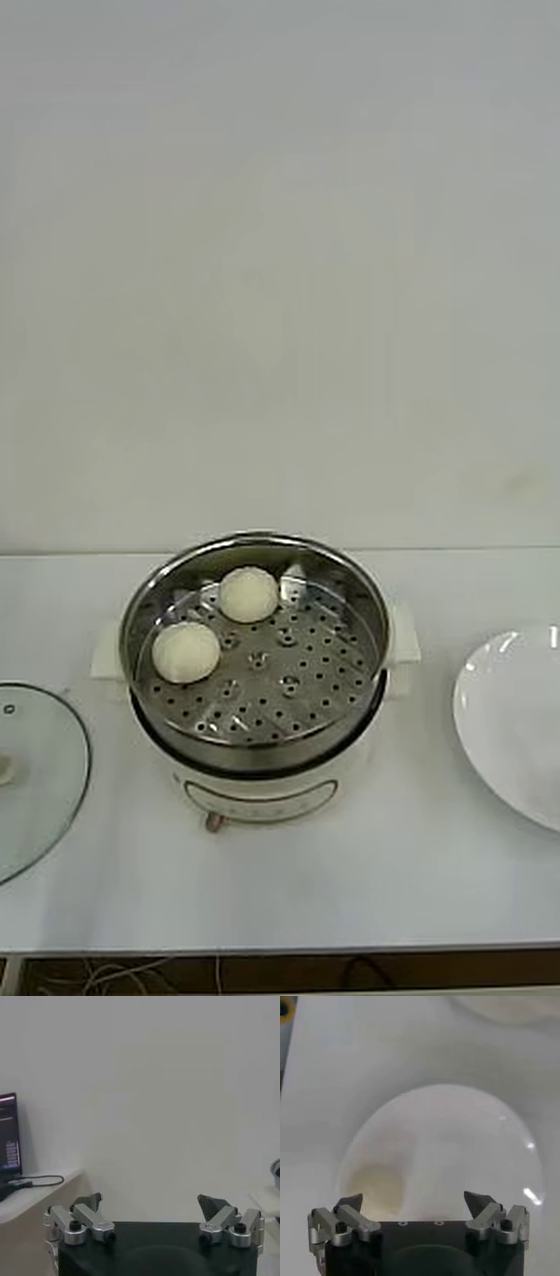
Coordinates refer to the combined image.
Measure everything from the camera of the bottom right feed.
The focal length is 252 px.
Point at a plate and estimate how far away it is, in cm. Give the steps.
Position in the image: (463, 1149)
Edge pixels: (346, 1153), (536, 1151)
Size in pixels = √((536 - 346)² + (1153 - 1151)²) = 190 px
Real size ≈ 28.3 cm
Distance = focal length × real size / size in pixels = 252 × 28.3 / 190 = 37.5 cm
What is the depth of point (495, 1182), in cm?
39.3
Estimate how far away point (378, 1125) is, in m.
0.339
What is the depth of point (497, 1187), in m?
0.394
